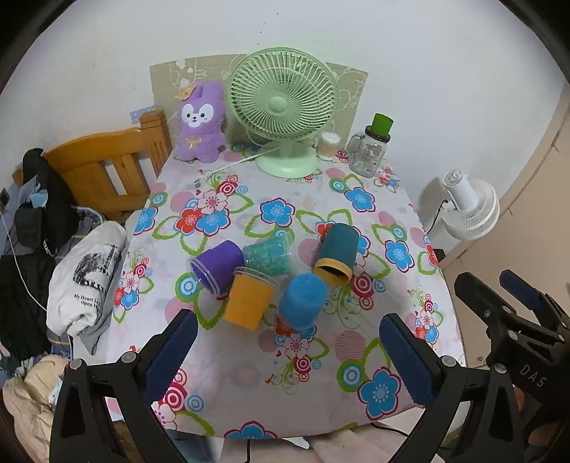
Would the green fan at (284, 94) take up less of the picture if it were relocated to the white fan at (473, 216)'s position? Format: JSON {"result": "yes"}
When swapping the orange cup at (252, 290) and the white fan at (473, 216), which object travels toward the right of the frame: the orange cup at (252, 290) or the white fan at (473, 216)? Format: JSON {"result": "the orange cup"}
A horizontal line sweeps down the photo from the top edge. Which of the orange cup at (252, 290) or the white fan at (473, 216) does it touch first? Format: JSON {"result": "the white fan"}
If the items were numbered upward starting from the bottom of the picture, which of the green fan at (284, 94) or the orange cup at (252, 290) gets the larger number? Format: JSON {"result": "the green fan"}
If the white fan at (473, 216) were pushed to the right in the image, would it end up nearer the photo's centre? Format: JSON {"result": "no"}
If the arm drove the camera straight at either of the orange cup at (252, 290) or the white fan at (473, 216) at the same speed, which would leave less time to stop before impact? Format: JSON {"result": "the orange cup"}
